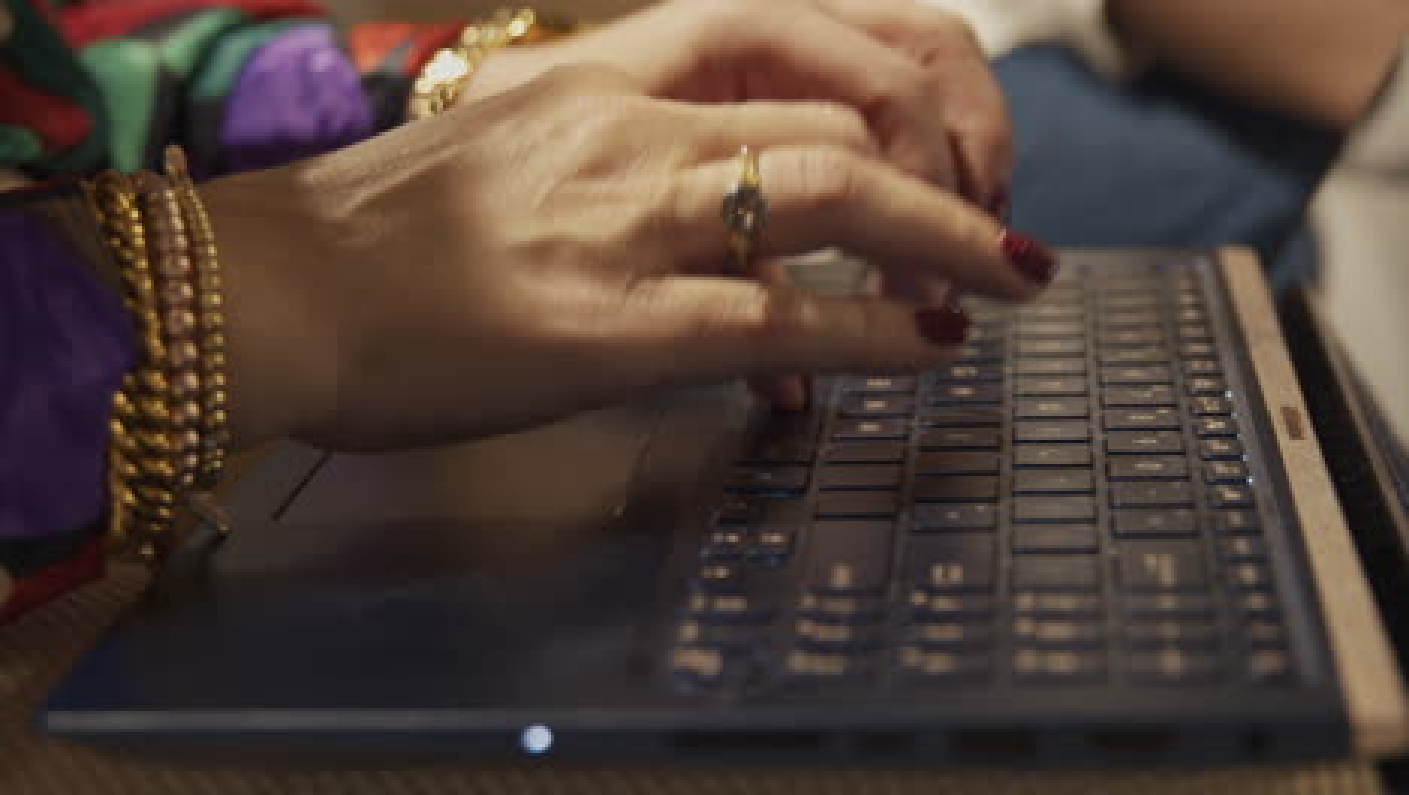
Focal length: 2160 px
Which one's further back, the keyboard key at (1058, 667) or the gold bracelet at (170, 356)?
The more distant is the gold bracelet.

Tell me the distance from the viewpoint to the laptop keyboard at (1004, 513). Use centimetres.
Close to 36.9 centimetres.

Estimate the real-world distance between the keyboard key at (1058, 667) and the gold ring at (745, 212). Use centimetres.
Roughly 11.9 centimetres.

